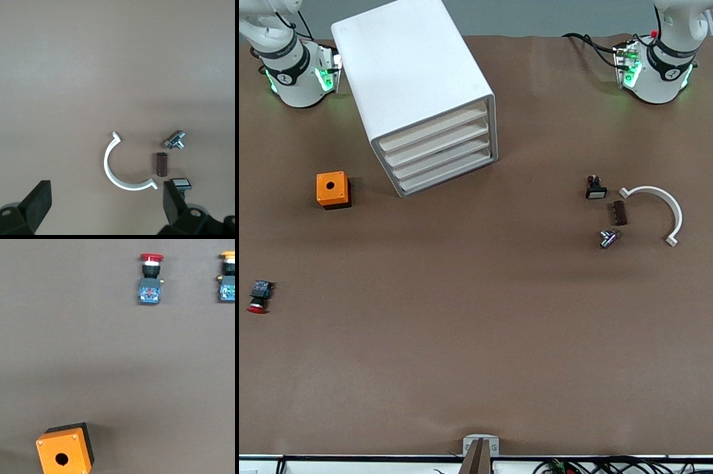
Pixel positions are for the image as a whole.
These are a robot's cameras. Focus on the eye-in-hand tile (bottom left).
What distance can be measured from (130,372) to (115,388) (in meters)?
0.039

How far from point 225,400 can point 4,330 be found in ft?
1.321

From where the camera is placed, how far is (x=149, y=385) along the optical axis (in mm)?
634

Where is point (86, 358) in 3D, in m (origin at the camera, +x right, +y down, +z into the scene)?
(-0.052, 0.004, 0.644)

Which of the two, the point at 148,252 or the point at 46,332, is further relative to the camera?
the point at 46,332

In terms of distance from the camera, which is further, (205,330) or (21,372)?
(21,372)

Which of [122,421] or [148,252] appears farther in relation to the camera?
[122,421]

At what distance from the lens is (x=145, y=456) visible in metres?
0.653

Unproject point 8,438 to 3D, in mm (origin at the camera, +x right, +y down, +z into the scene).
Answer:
(-197, 150, 683)

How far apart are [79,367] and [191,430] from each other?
225mm

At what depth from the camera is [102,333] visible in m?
0.634

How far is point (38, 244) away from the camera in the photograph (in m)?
0.629

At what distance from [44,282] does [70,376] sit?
163 mm

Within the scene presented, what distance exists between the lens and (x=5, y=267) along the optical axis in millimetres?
642

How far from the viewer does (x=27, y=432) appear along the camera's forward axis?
67.7cm

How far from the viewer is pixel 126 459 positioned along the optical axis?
659 mm

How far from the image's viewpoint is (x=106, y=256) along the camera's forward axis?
61.6cm

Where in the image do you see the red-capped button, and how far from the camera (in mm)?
[151,280], 583 mm
